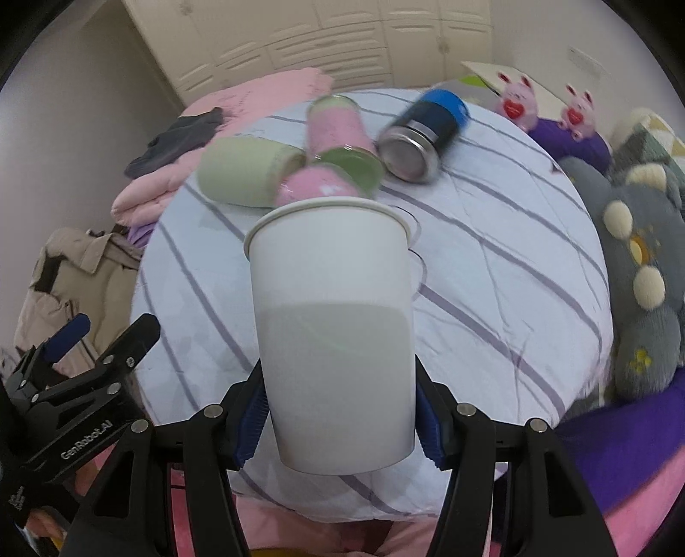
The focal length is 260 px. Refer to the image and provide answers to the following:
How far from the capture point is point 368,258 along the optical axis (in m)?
0.083

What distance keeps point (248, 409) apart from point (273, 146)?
225 millimetres

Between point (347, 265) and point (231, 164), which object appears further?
point (231, 164)

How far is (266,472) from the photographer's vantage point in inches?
5.69

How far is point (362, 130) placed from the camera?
0.673 feet

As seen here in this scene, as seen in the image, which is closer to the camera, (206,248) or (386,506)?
(386,506)

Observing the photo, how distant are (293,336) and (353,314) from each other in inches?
0.77

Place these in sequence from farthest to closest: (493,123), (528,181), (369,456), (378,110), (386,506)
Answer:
(378,110) > (493,123) > (528,181) > (386,506) > (369,456)

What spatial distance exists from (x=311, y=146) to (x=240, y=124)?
82.7cm

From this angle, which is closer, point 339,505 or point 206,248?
point 339,505

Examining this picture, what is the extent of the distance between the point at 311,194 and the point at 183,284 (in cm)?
17.0

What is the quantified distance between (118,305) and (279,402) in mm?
843

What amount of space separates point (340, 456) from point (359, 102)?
1.437ft

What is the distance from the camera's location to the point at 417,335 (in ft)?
0.552

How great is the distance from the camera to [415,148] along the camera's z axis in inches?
7.54

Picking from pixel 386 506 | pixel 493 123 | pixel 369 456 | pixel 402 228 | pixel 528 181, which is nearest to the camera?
pixel 369 456

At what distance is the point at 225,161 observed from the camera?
0.716ft

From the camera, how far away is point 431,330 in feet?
0.548

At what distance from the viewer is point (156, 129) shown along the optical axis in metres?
2.074

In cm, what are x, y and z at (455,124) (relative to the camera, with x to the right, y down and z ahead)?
(11.3, -16.4, 20.0)

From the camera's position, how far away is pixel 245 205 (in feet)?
0.819

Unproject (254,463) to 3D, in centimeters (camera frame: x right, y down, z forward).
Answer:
(-5.9, 11.8, 14.8)

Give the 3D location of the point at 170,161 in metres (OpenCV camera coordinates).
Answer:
(-0.644, -0.504, 0.761)
